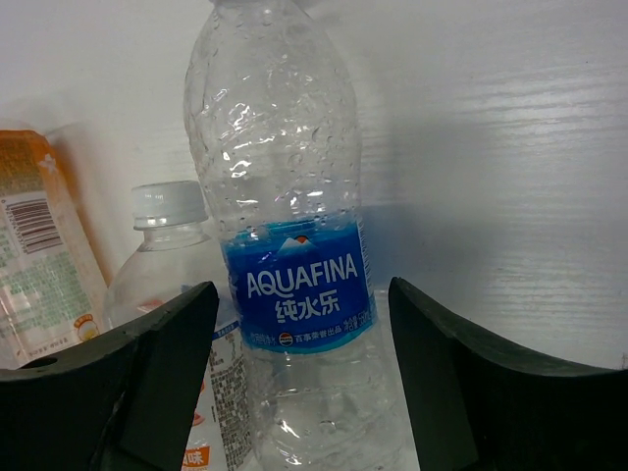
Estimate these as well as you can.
Operator: Determine the vector, in inches, from the camera's origin to the bottle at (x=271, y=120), with components along x right, y down, z forward.
Robot: (-0.6, -1.6, 5.1)
